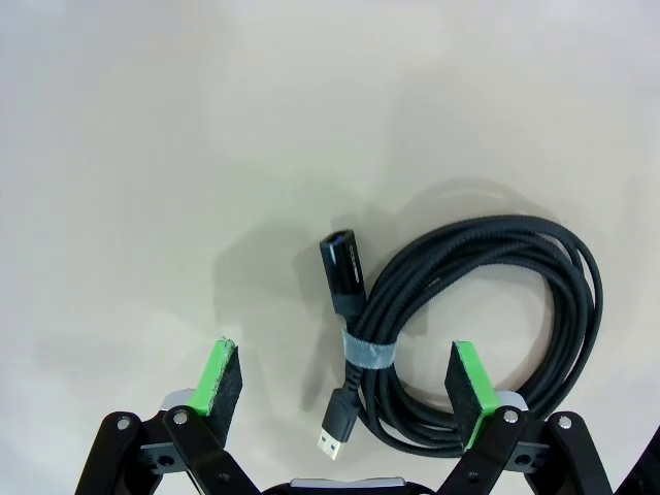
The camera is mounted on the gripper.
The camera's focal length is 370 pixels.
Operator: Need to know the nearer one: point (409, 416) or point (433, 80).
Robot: point (433, 80)
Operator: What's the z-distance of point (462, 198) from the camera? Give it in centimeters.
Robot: 14.6
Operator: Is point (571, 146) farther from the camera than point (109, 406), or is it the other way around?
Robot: point (109, 406)
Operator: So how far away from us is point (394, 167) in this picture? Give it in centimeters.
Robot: 14.3
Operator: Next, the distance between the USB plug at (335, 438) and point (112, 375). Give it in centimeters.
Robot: 12.0
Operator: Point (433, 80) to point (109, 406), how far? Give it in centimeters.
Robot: 23.1
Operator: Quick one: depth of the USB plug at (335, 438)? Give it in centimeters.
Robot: 15.1
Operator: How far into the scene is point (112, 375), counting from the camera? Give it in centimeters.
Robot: 16.9
